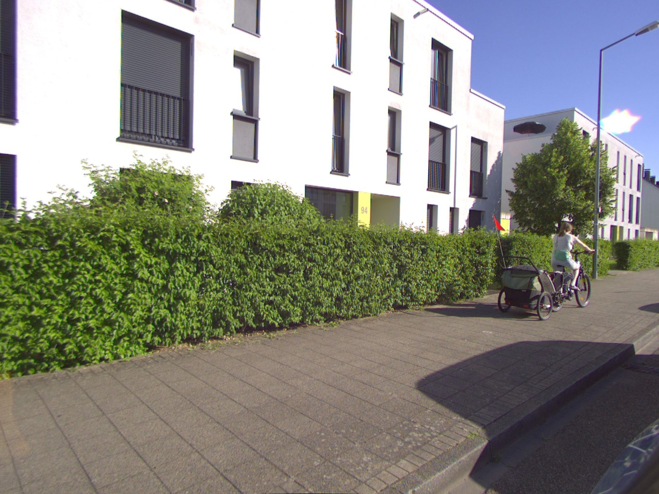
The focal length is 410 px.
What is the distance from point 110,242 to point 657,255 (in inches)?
1086

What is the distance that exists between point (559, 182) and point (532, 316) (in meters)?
10.9

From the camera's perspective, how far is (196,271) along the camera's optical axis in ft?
16.0

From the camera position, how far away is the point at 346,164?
38.8 feet

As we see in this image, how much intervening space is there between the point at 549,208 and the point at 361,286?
13757 mm

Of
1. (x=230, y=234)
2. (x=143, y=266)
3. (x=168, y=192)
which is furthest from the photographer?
(x=168, y=192)

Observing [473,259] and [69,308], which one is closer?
[69,308]

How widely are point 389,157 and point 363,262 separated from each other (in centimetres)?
707

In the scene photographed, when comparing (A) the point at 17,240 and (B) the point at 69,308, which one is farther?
(B) the point at 69,308

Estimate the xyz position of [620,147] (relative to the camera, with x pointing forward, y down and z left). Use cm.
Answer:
(3198, -731, -2215)

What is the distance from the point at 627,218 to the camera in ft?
112

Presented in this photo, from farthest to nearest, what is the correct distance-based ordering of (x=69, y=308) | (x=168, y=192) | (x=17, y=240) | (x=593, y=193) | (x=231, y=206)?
(x=593, y=193) → (x=231, y=206) → (x=168, y=192) → (x=69, y=308) → (x=17, y=240)

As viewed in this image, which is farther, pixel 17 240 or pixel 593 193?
pixel 593 193

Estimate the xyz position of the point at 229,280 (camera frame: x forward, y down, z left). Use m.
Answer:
(5.20, 0.41, 1.28)

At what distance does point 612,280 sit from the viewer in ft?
46.7

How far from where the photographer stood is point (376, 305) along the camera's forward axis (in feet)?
23.2

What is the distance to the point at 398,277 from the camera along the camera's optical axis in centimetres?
753

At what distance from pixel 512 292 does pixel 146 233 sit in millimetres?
6310

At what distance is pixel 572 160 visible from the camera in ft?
56.3

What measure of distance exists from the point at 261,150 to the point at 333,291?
15.2 ft

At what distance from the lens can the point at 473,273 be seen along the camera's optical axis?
9.46m

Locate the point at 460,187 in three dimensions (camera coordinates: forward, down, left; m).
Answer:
(15.97, -2.21, -5.03)

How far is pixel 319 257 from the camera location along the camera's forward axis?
6.11 metres
